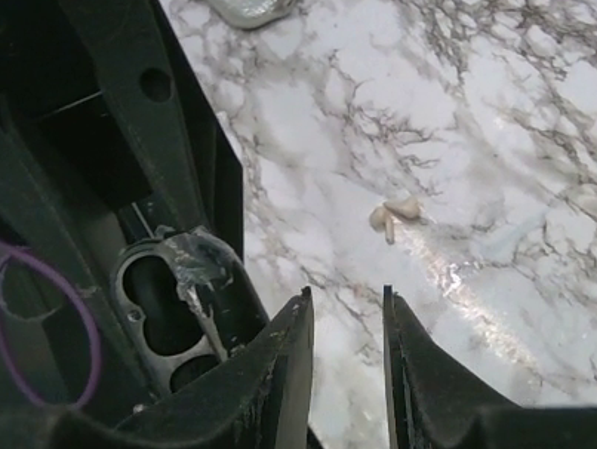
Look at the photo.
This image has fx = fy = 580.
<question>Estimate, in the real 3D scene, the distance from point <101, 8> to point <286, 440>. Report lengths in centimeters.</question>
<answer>11.6 centimeters</answer>
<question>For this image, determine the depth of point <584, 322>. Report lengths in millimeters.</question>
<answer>408 millimeters</answer>
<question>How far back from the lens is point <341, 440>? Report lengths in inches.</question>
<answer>17.1 inches</answer>
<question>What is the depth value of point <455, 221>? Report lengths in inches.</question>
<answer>18.6 inches</answer>
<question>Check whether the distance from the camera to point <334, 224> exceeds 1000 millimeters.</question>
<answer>No</answer>
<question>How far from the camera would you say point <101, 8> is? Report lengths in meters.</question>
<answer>0.154 meters</answer>
